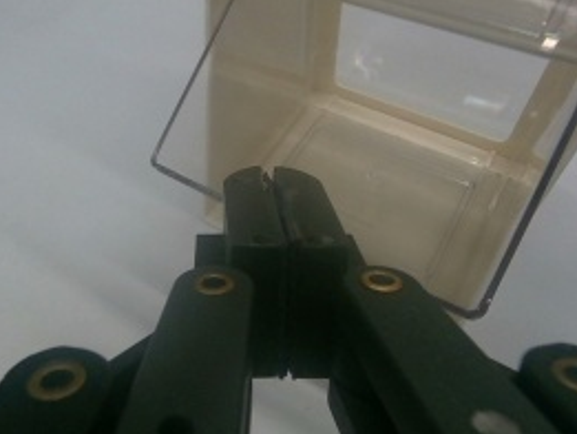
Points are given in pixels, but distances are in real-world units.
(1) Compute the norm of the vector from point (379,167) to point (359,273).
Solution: 20.9cm
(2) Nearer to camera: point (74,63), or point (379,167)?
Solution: Point (379,167)
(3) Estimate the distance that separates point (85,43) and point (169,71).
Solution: 8.2cm
